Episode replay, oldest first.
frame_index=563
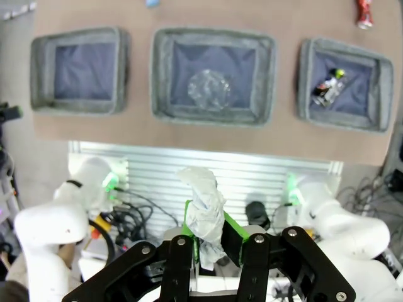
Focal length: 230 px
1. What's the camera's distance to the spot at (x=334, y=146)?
around 612 mm
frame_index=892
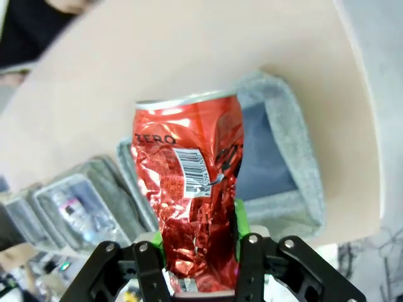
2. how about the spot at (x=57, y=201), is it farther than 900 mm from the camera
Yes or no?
no
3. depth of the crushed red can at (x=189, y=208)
around 105 mm
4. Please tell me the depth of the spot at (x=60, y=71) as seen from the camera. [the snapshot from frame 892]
around 415 mm
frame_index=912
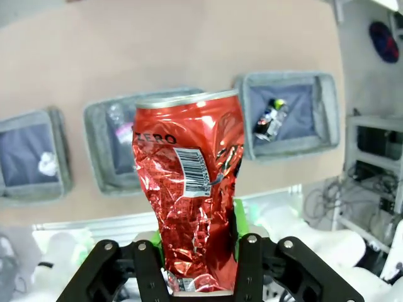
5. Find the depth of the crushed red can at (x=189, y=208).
around 104 mm
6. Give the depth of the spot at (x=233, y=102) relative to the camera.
around 105 mm
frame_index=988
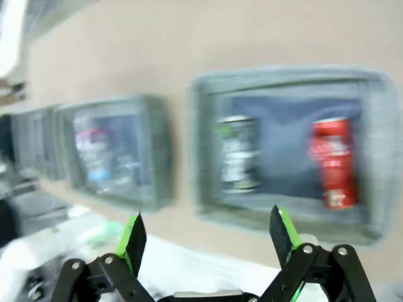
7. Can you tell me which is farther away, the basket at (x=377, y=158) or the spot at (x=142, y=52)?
the spot at (x=142, y=52)
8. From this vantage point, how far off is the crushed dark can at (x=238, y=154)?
around 374 mm
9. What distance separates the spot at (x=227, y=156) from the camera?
around 383 mm
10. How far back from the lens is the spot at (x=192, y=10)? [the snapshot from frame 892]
around 295 mm
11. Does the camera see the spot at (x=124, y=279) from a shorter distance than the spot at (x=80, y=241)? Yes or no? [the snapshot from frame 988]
yes
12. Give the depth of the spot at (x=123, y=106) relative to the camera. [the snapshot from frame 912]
around 531 mm
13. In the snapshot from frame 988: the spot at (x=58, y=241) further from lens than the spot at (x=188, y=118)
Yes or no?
yes
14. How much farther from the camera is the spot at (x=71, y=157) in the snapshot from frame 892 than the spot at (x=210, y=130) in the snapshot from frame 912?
409 mm
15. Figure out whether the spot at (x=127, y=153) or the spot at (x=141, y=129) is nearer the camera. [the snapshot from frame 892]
the spot at (x=141, y=129)
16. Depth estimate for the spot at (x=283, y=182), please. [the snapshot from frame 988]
around 346 mm
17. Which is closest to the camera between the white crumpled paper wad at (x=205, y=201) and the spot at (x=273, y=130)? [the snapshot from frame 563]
the white crumpled paper wad at (x=205, y=201)
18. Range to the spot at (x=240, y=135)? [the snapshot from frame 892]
around 115 mm
